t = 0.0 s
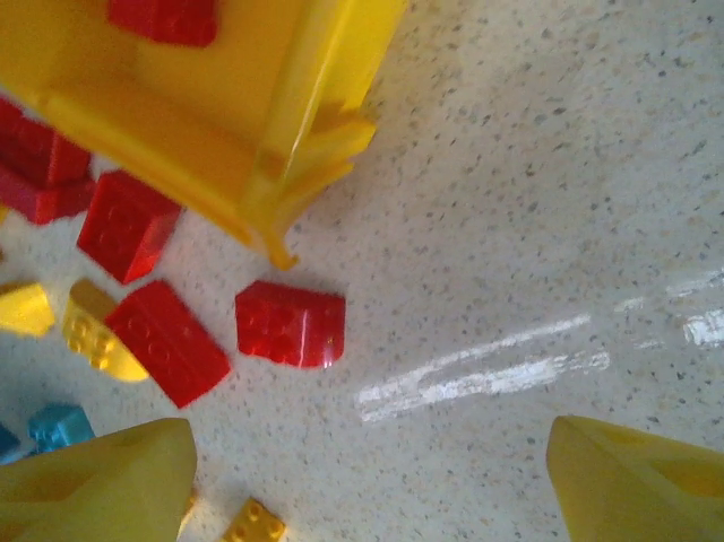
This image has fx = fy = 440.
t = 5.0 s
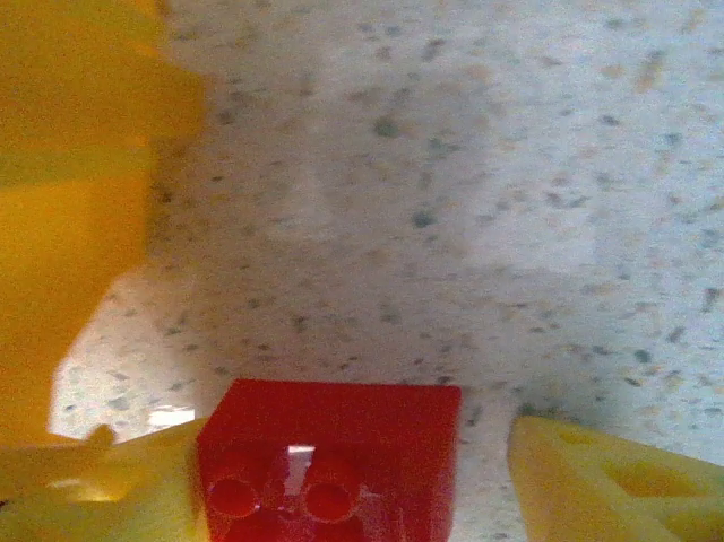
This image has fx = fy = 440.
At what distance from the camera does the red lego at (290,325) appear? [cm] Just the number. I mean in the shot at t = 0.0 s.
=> 19.6
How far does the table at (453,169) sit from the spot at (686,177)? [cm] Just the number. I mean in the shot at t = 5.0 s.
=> 4.0
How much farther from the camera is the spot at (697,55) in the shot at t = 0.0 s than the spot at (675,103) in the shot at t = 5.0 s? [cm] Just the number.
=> 6.1
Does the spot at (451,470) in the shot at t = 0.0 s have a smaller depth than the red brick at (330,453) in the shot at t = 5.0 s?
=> No.
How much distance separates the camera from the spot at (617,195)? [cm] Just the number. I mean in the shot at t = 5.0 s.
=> 7.7
